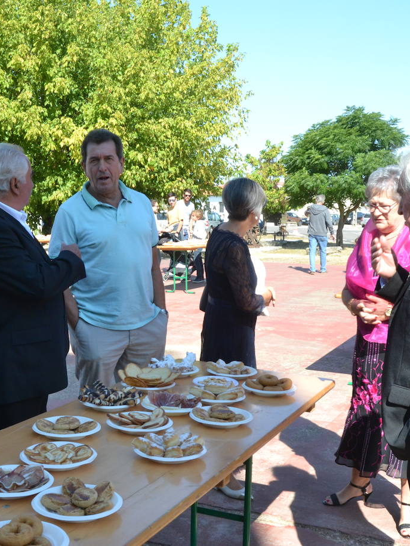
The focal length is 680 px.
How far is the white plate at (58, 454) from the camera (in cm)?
207.1
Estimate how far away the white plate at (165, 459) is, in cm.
212.5
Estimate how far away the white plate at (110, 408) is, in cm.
269.1
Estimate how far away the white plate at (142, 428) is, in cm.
240.6
